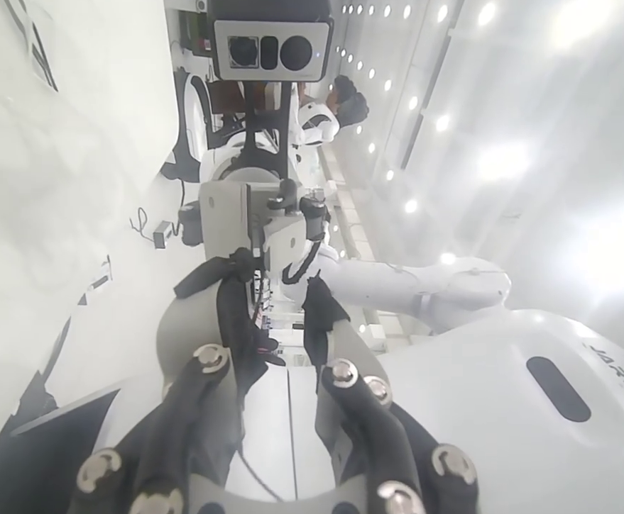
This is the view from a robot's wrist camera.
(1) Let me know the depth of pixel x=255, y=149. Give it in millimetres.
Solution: 254 millimetres.
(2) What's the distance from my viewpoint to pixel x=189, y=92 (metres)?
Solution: The depth is 2.12 metres.
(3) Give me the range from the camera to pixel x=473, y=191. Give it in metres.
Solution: That's 4.95 metres.
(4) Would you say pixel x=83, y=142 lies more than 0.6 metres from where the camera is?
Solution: nope
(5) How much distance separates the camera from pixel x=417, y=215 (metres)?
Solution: Somewhere near 5.73 metres.
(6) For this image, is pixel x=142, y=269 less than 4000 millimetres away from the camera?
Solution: yep
